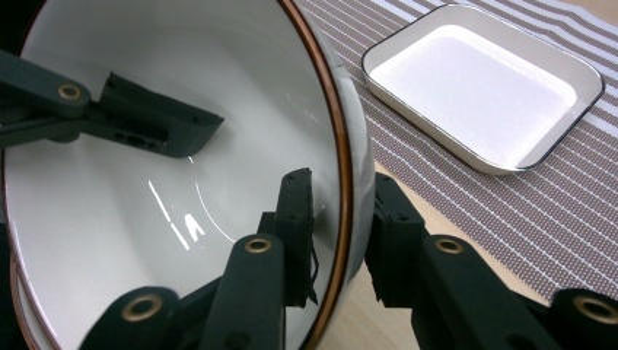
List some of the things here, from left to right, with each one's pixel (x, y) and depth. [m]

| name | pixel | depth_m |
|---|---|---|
| white enamel tray | [497, 96] | 0.260 |
| striped placemat | [554, 225] | 0.202 |

